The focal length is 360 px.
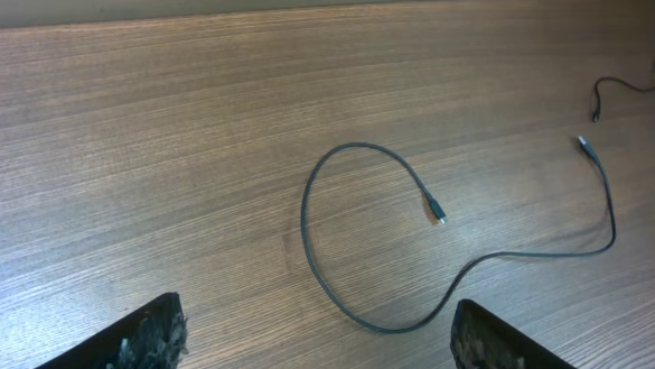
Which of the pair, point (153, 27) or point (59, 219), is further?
point (153, 27)

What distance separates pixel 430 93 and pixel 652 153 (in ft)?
1.33

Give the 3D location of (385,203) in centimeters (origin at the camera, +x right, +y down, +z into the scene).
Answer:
(6.8, 2.2, 42.9)

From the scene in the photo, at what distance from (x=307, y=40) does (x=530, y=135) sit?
345 millimetres

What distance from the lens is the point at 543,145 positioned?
529 millimetres

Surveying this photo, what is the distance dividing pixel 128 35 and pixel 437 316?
468 millimetres

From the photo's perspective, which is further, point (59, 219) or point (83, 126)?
point (83, 126)

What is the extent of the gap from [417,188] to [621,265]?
323mm

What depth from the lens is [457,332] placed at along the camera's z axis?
0.09 m

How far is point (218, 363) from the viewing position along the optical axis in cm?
33.3

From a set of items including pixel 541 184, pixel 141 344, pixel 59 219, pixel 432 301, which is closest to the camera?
pixel 141 344

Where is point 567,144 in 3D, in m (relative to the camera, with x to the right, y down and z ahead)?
(0.359, -0.060, 0.544)

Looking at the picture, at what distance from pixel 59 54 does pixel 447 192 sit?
0.46m

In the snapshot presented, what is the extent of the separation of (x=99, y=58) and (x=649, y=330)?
0.76 metres

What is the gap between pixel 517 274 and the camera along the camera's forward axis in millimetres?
452

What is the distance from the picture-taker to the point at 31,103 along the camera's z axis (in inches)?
13.90

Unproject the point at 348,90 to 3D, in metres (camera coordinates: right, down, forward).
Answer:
(0.027, -0.119, 0.461)

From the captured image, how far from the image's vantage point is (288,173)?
406 millimetres

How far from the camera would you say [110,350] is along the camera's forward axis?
0.208 ft

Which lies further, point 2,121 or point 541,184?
point 541,184

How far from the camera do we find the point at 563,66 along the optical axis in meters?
0.59

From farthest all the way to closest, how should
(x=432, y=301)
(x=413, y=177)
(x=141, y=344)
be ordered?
(x=413, y=177), (x=432, y=301), (x=141, y=344)

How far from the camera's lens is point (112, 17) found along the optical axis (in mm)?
405
